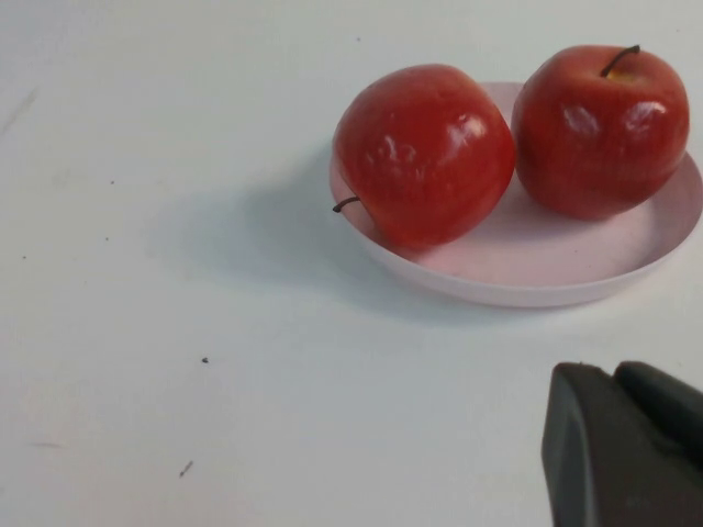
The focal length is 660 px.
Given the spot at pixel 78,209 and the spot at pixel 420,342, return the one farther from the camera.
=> the spot at pixel 78,209
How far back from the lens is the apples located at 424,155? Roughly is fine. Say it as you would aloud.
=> twenty-six centimetres
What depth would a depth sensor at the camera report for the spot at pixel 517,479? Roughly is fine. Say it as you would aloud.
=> twenty-four centimetres
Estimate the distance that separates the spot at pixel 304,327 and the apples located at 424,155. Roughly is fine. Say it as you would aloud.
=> nine centimetres
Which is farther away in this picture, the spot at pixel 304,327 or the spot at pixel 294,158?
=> the spot at pixel 294,158
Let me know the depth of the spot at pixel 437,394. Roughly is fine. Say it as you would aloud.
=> twenty-seven centimetres
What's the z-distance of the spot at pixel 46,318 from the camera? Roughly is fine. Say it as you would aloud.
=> thirty-one centimetres
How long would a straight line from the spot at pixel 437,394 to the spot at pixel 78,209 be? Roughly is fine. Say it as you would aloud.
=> twenty-three centimetres
